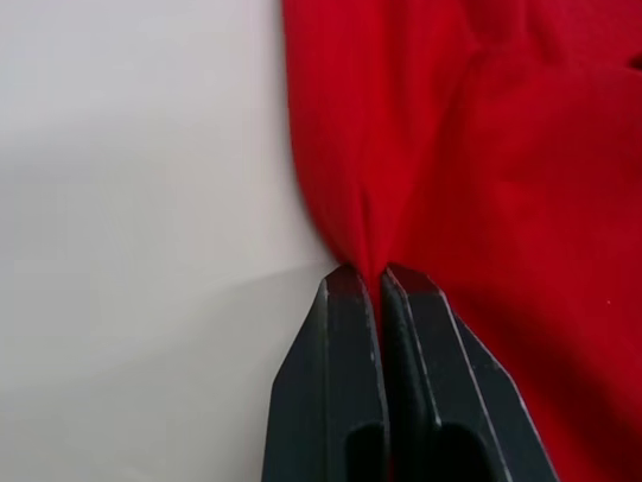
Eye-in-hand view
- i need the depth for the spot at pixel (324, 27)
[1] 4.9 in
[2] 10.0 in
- 1
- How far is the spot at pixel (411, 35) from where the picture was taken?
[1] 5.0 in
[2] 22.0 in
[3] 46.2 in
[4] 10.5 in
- 1
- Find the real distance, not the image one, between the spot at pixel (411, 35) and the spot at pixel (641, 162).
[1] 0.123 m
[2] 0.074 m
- 2
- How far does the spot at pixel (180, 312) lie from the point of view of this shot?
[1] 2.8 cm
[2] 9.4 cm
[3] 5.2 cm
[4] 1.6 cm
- 2
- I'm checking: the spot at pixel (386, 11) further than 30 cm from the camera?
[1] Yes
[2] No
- 2
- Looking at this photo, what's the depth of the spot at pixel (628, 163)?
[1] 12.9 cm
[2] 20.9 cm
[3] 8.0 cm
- 1
